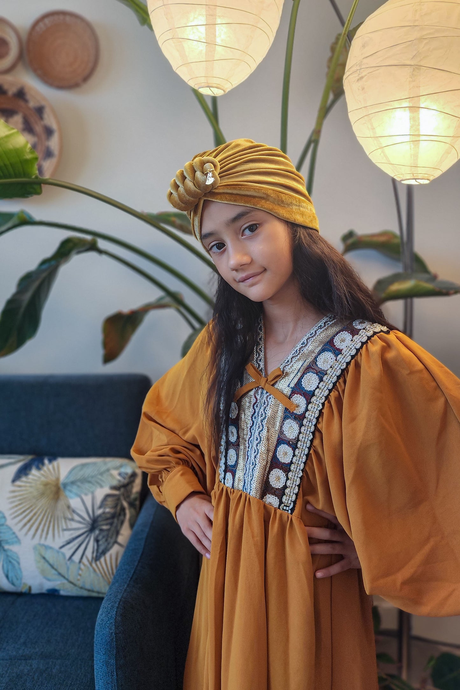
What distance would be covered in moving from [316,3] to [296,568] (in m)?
1.57

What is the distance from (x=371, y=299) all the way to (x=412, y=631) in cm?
136

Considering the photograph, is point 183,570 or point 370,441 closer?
point 370,441

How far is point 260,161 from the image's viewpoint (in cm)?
77

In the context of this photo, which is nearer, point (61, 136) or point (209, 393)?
point (209, 393)

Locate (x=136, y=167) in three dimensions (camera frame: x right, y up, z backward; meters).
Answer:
(-0.31, 0.58, -1.60)

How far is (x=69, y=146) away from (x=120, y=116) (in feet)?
0.63

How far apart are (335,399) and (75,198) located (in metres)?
1.24

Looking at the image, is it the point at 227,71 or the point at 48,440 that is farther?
the point at 48,440

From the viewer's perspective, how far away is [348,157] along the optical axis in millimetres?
1533

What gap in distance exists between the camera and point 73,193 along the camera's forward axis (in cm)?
162

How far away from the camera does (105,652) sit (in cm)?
87

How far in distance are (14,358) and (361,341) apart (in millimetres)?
1360

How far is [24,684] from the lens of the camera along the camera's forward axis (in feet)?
3.25

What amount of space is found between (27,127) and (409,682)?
1961 millimetres

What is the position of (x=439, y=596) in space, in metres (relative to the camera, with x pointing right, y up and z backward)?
(0.30, -0.36, -0.70)

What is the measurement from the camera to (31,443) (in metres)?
1.49

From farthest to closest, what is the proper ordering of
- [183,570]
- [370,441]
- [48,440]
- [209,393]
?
[48,440], [183,570], [209,393], [370,441]

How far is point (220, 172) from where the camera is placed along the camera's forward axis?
753mm

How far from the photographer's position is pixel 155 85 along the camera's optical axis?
5.14 feet

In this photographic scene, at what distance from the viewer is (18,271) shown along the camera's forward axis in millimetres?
1674

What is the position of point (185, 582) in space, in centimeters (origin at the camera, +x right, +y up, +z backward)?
(-11, -58, -119)

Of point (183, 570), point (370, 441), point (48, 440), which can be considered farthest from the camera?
point (48, 440)
